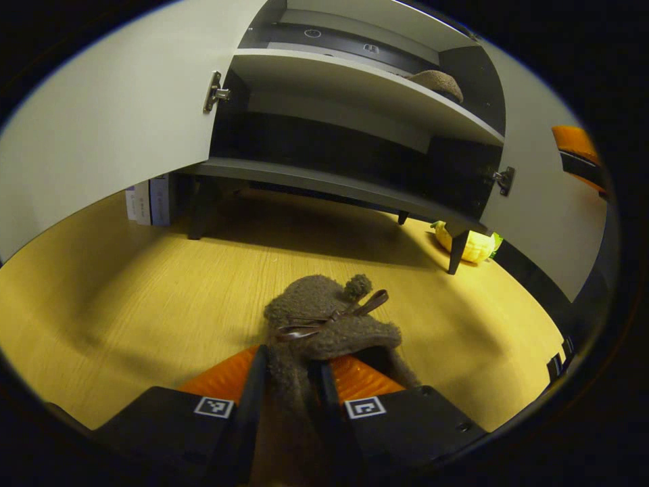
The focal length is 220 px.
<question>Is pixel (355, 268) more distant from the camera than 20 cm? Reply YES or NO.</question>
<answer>YES</answer>
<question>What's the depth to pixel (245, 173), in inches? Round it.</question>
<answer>9</answer>
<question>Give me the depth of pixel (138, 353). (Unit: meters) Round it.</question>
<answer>0.10</answer>
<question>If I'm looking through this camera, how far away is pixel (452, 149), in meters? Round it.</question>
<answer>0.42</answer>
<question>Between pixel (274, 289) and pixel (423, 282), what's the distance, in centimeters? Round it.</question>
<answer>25</answer>
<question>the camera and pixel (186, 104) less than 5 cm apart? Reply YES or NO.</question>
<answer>NO</answer>
